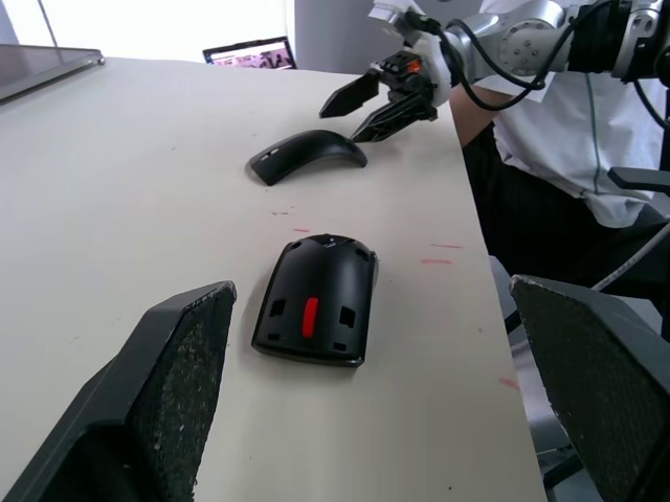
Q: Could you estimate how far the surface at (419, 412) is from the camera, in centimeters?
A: 19.4cm
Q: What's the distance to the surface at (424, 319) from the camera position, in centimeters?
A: 24.3cm
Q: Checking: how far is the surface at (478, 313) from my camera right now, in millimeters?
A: 246mm
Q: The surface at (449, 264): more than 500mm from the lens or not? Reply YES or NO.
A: NO
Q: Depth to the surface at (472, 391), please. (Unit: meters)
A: 0.203m
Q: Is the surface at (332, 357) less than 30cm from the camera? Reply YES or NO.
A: YES
